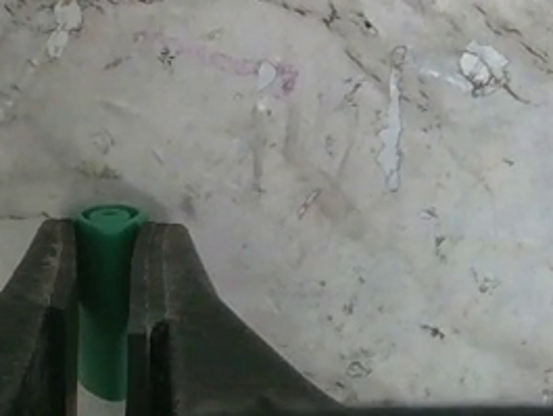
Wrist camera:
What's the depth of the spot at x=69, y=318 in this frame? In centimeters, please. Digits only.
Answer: 9.9
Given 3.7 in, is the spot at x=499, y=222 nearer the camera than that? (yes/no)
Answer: No.
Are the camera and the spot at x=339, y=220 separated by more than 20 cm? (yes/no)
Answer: No.
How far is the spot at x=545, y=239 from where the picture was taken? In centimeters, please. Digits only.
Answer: 16.1
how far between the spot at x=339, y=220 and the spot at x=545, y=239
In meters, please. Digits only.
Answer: 0.035
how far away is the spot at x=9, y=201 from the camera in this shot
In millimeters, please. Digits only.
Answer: 148
